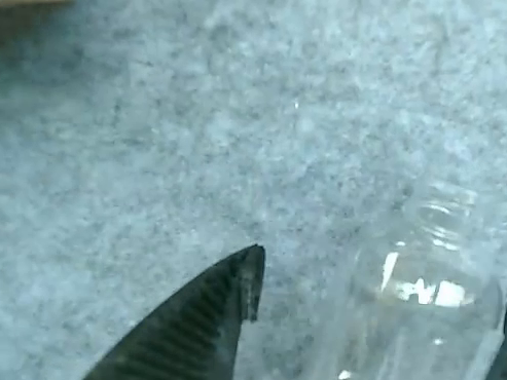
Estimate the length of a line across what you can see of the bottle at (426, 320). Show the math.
Real span ≈ 4.5 cm
Edge pixels: (342, 289), (482, 342)
Span in the image = √((482 − 342)² + (342 − 289)²) = 150 px
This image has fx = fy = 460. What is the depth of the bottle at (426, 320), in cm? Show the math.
Depth = focal length × real span / span in the image = 460 × 4.5 / 150 = 13.8 cm
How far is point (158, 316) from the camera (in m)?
0.094
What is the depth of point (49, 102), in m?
0.121
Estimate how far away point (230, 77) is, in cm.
11.9
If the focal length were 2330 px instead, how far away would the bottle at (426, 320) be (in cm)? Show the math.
Depth = focal length × real span / span in the image = 2330 × 4.5 / 150 = 69.9 cm
